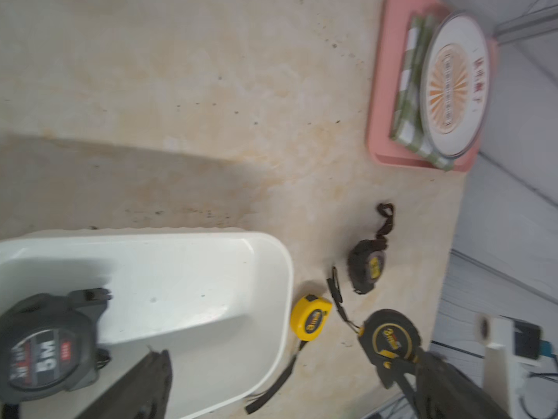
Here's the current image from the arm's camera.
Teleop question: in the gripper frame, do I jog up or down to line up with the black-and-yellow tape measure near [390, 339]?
Down
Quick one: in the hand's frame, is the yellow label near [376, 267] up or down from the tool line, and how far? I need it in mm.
156 mm down
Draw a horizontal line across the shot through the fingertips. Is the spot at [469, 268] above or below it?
Above
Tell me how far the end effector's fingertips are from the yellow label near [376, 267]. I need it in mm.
327 mm
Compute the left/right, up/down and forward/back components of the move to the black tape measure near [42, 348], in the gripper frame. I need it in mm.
174 mm to the left, 78 mm down, 64 mm forward
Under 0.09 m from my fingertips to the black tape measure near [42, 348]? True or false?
False
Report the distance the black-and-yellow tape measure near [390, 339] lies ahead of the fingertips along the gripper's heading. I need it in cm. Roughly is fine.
14 cm
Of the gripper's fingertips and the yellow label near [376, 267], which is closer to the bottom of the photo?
The gripper's fingertips
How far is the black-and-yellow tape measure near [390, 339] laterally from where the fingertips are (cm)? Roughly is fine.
12 cm to the right
